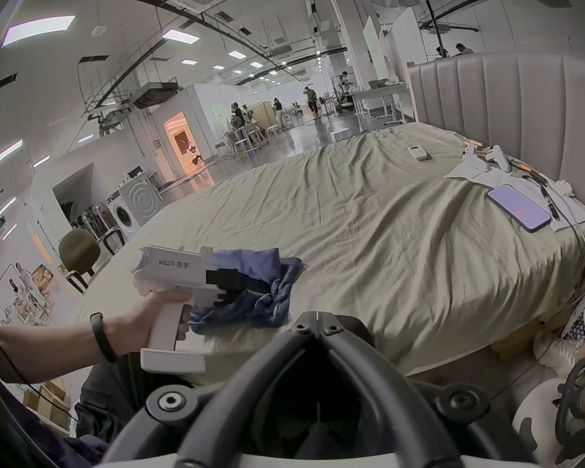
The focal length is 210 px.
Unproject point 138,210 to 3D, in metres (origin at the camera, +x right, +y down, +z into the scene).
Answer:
(-2.148, -0.288, 2.437)

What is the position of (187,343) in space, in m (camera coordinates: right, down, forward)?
(-0.203, 0.206, 0.339)

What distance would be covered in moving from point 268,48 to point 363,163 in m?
8.370

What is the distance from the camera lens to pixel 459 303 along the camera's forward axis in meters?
0.218

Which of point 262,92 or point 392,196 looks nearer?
point 392,196

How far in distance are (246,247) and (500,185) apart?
2.209 ft

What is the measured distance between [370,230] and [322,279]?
14.9cm

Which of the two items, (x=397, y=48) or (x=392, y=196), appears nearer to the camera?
(x=392, y=196)

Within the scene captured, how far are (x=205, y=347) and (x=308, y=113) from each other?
7.665 meters

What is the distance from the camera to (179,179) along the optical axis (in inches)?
270.77

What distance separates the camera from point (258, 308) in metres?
0.342

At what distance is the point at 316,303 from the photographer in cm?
32.3

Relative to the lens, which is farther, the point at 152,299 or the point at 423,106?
the point at 423,106

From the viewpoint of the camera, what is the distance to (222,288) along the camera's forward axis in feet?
1.036

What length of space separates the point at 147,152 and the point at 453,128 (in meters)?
8.826

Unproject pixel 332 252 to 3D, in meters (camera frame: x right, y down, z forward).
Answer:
(0.078, 0.037, 0.407)

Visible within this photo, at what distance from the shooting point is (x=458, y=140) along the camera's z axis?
23.60 inches

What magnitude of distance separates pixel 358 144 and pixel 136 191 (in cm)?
291.4

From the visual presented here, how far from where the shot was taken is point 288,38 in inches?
216.70

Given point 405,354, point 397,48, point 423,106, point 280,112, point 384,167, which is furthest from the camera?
point 280,112

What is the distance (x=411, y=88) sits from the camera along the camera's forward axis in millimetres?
892

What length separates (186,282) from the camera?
0.928 ft

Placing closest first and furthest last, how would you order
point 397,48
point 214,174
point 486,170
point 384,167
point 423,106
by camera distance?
point 486,170
point 384,167
point 423,106
point 397,48
point 214,174
